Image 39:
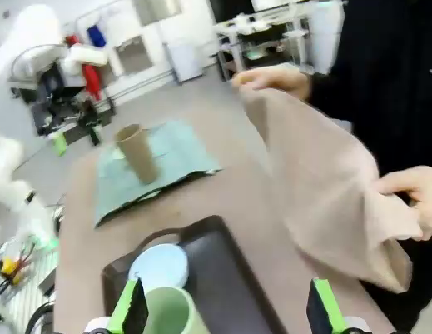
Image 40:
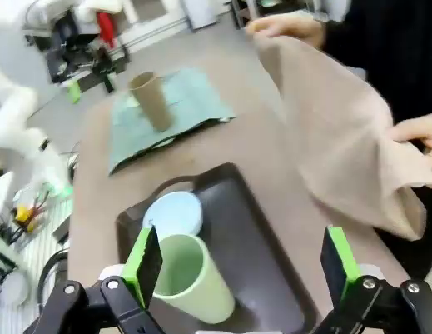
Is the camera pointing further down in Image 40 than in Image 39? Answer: yes
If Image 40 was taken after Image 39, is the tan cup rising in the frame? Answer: yes
